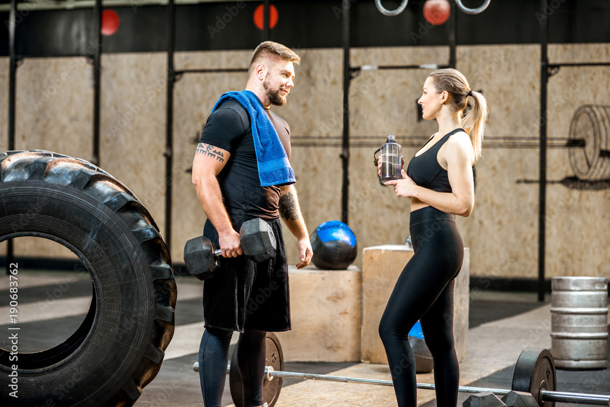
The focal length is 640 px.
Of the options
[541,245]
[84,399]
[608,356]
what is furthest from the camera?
[541,245]

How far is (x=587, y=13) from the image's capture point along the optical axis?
6840 mm

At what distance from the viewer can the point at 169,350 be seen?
4125 millimetres

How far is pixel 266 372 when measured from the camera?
279cm

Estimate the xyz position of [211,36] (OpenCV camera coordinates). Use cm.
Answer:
(-114, -202, 775)

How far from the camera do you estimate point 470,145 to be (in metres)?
2.19

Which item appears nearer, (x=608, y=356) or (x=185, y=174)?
(x=608, y=356)

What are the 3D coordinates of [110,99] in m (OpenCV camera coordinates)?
(-2.45, -1.31, 8.05)

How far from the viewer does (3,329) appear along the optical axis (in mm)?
4668

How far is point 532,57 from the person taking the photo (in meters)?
7.00

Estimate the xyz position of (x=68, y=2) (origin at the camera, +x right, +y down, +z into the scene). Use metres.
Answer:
(-3.04, -2.59, 8.21)

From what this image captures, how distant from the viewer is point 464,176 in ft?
7.06

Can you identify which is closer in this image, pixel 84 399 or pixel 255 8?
pixel 84 399

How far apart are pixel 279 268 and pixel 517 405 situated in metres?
0.99

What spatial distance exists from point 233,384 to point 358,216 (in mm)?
4741

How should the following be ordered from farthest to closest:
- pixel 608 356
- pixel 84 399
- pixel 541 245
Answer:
pixel 541 245, pixel 608 356, pixel 84 399

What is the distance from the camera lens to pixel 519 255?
23.3ft

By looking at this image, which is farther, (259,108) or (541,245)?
(541,245)

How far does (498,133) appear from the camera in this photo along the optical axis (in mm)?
7074

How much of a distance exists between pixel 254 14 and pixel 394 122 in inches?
83.3

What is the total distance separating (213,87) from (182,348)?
4237 millimetres

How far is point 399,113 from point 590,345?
4029 mm

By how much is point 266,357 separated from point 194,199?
5.18m
